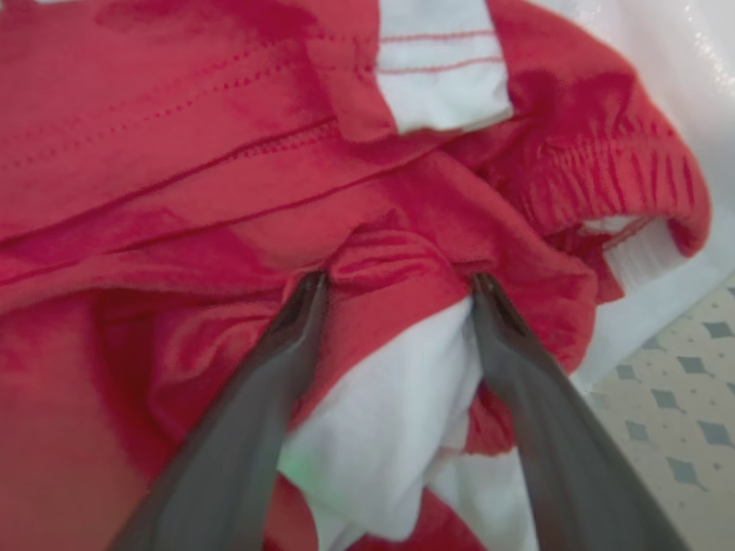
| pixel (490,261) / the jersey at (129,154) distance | 9.4 cm |
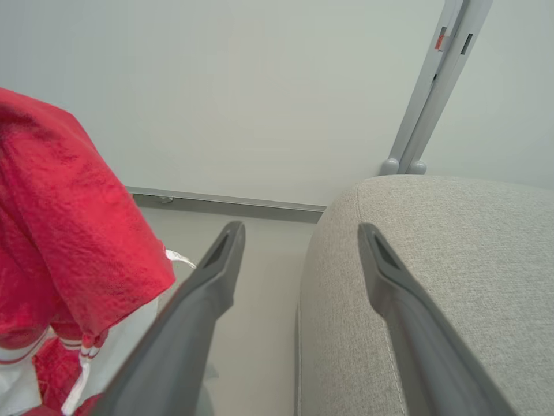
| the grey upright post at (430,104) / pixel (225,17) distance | 43.6 cm |
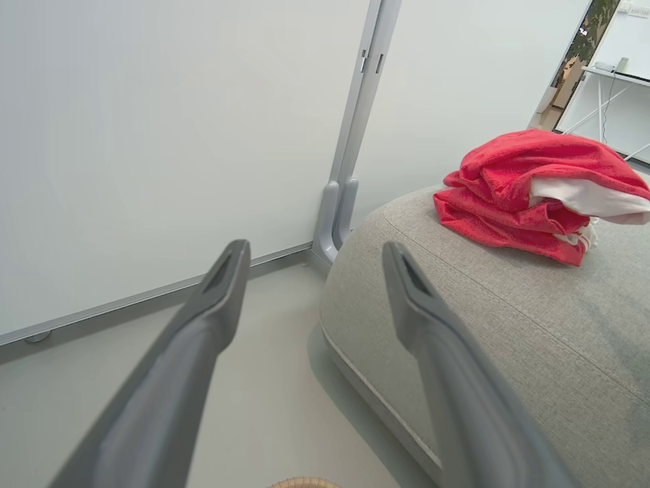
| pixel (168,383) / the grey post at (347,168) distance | 73.1 cm |
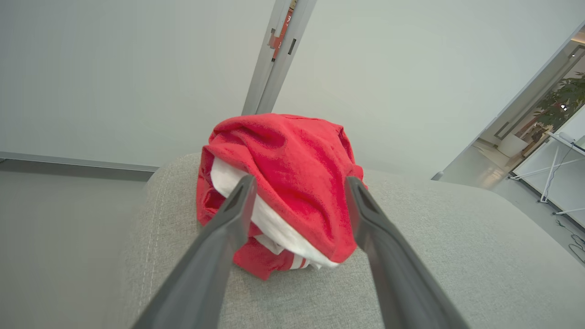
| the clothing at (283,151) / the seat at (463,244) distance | 39.6 cm |
